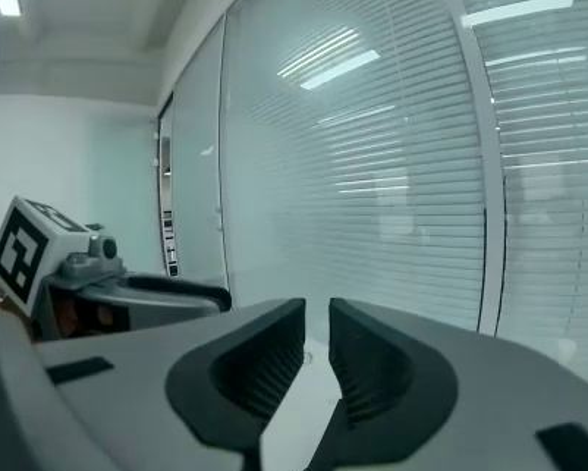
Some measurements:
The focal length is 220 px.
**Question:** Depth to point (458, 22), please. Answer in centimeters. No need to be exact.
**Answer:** About 23 cm.

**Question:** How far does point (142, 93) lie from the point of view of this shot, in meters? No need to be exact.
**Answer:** About 2.27 m.

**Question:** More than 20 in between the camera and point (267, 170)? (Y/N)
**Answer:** Y.

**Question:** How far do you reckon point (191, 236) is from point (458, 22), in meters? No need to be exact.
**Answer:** About 1.71 m.

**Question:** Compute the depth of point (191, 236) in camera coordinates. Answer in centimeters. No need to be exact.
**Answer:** About 153 cm.

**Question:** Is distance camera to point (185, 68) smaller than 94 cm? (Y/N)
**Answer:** N.

